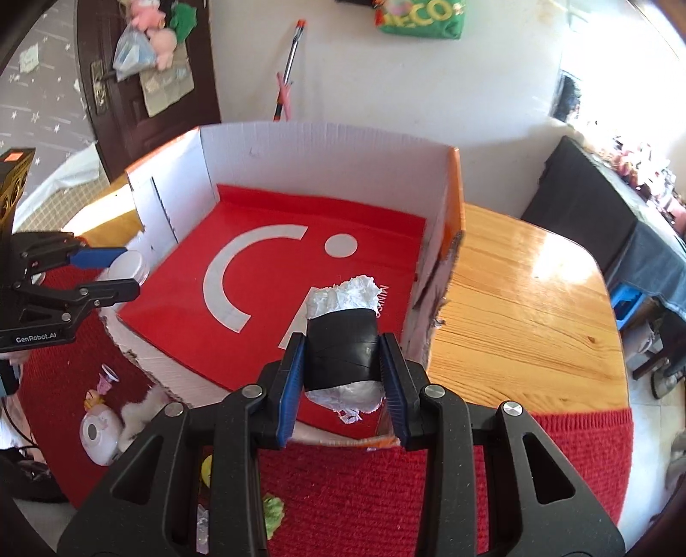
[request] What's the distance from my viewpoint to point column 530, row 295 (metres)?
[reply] 0.225m
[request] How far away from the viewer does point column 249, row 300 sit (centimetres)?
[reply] 20.8cm
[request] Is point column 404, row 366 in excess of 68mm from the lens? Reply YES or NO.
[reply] YES
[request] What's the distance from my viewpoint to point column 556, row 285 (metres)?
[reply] 0.230m
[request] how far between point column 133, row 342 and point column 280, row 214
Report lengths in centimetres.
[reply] 20.2cm
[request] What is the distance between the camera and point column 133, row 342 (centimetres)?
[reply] 16.9cm
